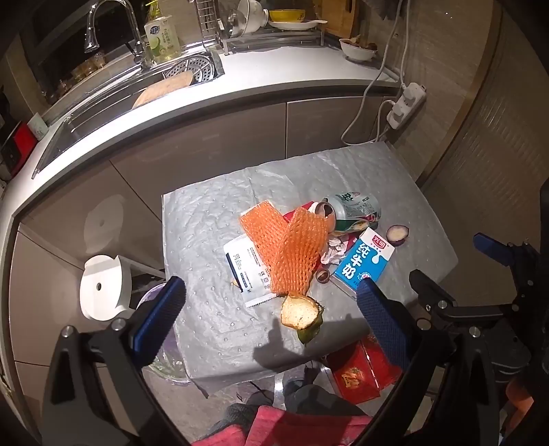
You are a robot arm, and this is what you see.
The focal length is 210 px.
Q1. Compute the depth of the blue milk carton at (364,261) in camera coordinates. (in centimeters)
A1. approximately 30.9 centimeters

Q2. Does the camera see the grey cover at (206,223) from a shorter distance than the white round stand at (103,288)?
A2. yes

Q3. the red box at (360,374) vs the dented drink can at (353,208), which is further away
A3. the red box

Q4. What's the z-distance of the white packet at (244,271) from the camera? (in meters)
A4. approximately 0.325 meters

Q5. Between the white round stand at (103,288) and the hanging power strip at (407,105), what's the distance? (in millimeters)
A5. approximately 1192 millimeters

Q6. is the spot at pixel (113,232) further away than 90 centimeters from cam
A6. no

